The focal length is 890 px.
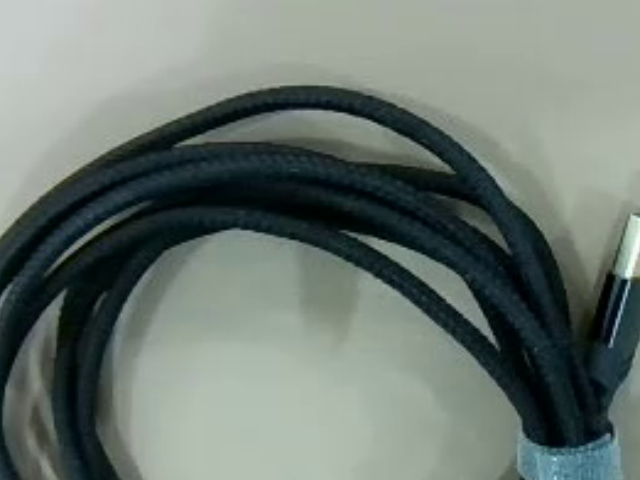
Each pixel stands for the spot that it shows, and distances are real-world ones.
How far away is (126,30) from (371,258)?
66 mm

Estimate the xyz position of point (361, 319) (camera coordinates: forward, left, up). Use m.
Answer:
(0.177, -0.008, -0.016)

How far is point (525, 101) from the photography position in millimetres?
162

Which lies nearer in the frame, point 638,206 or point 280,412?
point 638,206

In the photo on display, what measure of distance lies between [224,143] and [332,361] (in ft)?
0.162

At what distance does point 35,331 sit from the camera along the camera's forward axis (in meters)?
0.186

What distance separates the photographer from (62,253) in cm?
16.2

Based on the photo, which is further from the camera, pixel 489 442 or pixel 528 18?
pixel 489 442

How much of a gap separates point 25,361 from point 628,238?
0.424ft

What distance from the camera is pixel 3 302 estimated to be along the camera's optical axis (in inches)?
6.62

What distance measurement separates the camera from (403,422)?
0.182m

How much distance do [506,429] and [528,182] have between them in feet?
0.174

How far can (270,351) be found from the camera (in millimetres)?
182

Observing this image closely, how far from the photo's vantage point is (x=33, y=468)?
0.197m

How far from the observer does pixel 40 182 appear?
0.179 m

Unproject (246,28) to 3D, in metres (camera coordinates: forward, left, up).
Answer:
(0.165, 0.015, 0.040)

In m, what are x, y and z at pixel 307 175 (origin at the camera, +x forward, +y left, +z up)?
(0.152, 0.002, 0.011)

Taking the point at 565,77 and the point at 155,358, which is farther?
the point at 155,358

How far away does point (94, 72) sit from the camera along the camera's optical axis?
0.171m

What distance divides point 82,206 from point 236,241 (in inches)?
1.29

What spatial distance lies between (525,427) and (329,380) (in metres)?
0.043
